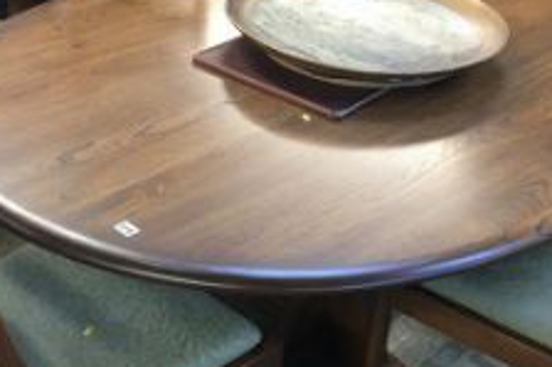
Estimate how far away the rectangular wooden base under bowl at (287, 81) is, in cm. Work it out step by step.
Edges: (205, 49), (363, 107)
Physical span ≈ 26.5 cm
Apparent span = √((363 − 205)² + (107 − 49)²) = 168 px
Focal length ≈ 930 px
Depth = focal length × physical span ÷ apparent span = 930 × 26.5 ÷ 168 = 146.7 cm
